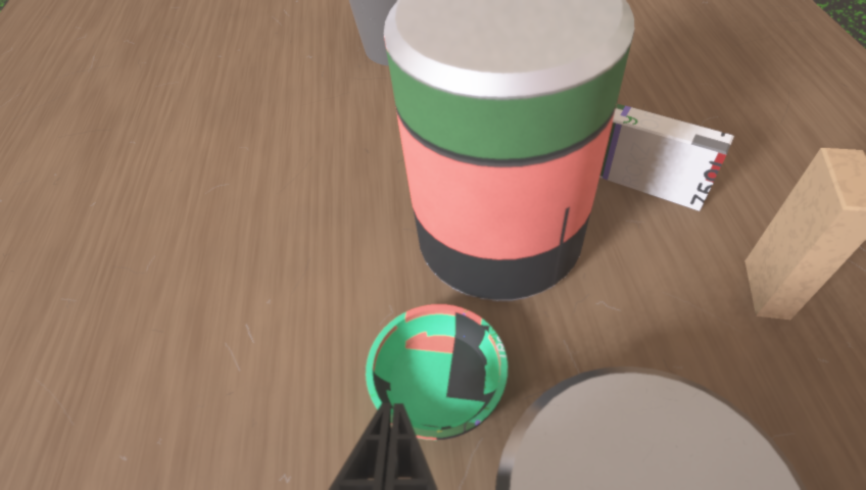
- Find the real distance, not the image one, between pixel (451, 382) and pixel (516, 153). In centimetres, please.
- ~9.3 cm
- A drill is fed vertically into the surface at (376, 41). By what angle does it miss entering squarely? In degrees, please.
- ~84°
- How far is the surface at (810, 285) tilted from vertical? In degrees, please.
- ~0°
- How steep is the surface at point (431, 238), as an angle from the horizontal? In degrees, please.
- ~90°
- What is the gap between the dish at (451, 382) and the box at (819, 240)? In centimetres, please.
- ~10.2 cm
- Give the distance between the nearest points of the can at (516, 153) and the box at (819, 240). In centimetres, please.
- ~6.7 cm
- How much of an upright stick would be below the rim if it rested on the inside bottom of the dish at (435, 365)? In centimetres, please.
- ~1.2 cm
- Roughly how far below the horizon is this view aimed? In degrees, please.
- ~53°
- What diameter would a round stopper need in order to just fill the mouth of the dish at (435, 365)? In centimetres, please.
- ~4.7 cm
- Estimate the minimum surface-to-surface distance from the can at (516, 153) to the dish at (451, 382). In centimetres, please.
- ~1.2 cm
